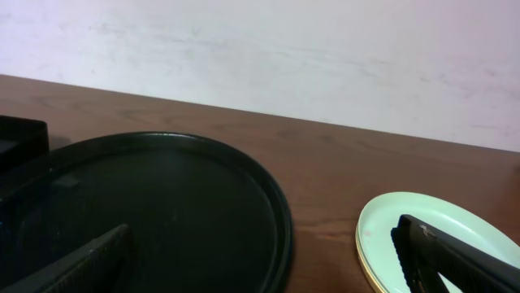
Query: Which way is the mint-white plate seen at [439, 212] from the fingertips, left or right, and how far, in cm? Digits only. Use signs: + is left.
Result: -24.5
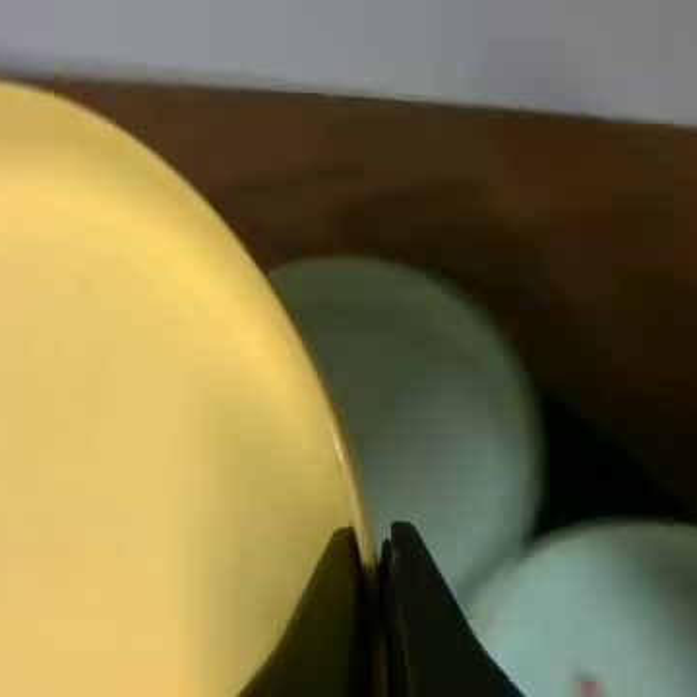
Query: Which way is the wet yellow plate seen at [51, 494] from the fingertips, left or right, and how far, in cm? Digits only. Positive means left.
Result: 7.0
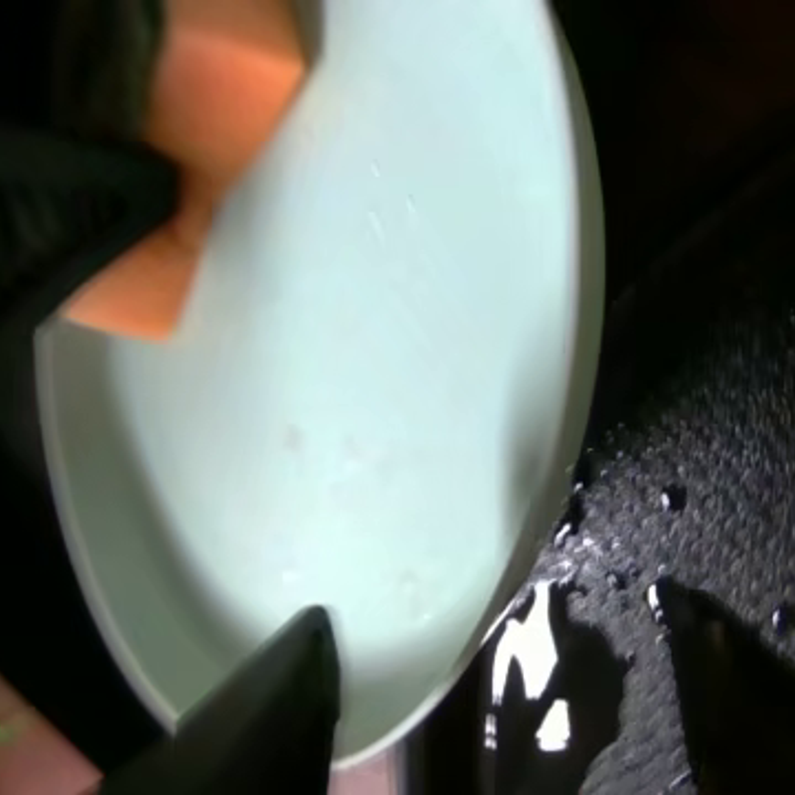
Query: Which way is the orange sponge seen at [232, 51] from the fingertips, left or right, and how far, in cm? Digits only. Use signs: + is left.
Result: 5.5
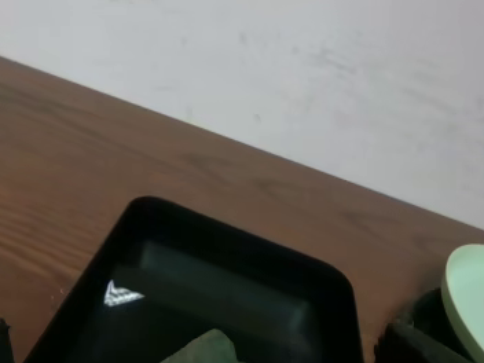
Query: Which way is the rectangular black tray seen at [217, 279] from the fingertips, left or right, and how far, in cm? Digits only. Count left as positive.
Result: -1.8
